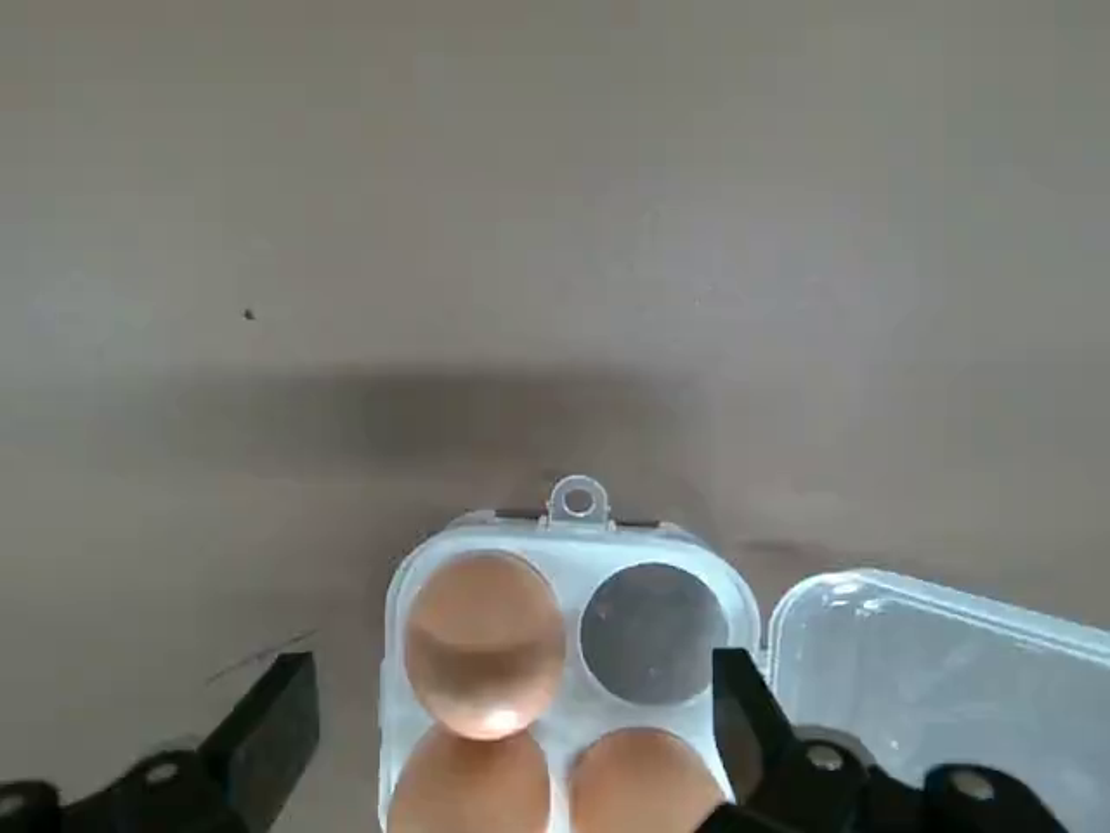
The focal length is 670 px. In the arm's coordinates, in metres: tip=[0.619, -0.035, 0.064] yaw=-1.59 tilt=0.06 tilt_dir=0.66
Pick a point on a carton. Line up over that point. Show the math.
Carton: at (574, 519)
Where the gripper would land: (526, 629)
Error right in the picture ≈ 0.013 m
Error up in the picture ≈ 0.024 m
Picture right, in the arm's axes = (cos(yaw), sin(yaw)) = (cos(-1.59), sin(-1.59)) = (-0.019, -1.000)
Picture up, in the arm's axes = (-sin(yaw), cos(yaw)) = (1.000, -0.019)
Move = error right × picture right + error up × picture up = 0.013 × (-0.019, -1.000) + 0.024 × (1.000, -0.019) = (0.024, -0.013) m
Goal = tip + move = (0.619, -0.035) + (0.024, -0.013) = (0.643, -0.048) m
Length of the move = √(0.024² + (-0.013)²) = 0.027 m
Lined up before the move (within 0.02 m)? 0.027 ≥ 0.02, so no
